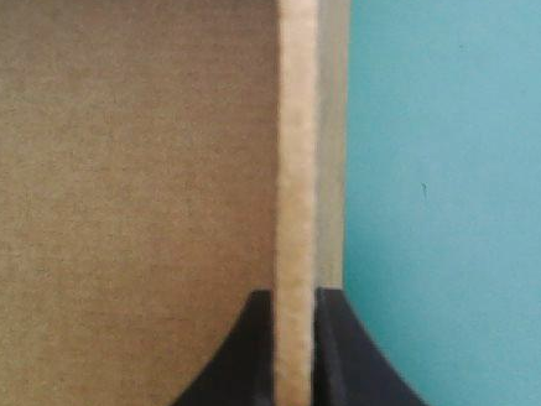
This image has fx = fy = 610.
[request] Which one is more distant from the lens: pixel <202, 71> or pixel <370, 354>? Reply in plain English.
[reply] Of pixel <202, 71> and pixel <370, 354>, the one sitting further away is pixel <202, 71>.
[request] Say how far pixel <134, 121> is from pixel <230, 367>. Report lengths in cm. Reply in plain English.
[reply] Measured point to point, pixel <134, 121> and pixel <230, 367> are 10.3 cm apart.
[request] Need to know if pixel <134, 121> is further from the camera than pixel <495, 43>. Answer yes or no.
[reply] No.
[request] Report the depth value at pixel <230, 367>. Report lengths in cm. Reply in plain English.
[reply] Along the camera's viewing axis, pixel <230, 367> is 9.0 cm out.
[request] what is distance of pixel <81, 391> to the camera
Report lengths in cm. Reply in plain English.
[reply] Pixel <81, 391> has a depth from the camera of 18.5 cm.
